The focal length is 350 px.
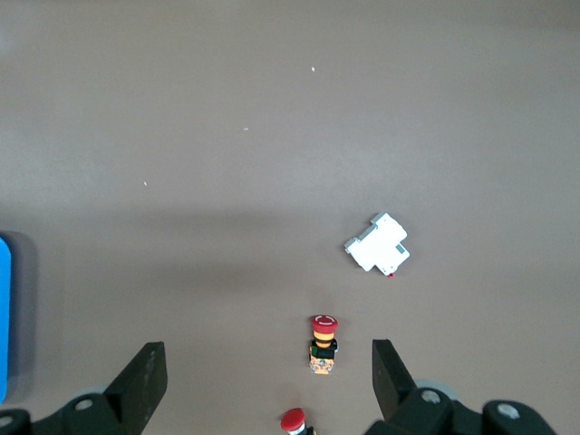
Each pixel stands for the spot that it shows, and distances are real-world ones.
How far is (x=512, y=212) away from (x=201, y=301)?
476 millimetres

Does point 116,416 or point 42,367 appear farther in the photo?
point 42,367

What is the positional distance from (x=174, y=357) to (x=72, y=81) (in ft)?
1.415

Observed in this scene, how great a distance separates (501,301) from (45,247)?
684mm

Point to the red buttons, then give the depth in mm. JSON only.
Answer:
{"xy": [323, 343], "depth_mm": 497}

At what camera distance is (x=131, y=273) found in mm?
519

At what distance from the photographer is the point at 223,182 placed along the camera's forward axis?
50.8 centimetres

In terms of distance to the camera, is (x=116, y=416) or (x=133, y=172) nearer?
(x=116, y=416)

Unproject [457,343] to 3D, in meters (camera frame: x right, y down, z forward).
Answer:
(0.249, 0.187, 0.525)

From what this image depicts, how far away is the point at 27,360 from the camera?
0.530 metres

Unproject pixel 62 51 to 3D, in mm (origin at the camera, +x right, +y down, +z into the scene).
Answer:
(-328, -239, 494)

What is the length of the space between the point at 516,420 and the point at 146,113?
0.530m

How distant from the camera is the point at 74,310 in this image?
524 mm

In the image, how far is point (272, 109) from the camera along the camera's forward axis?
500mm

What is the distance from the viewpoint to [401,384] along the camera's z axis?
114 mm

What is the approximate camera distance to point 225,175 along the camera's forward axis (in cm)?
50.8

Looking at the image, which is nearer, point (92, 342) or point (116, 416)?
point (116, 416)

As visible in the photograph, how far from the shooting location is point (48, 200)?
51.1 cm
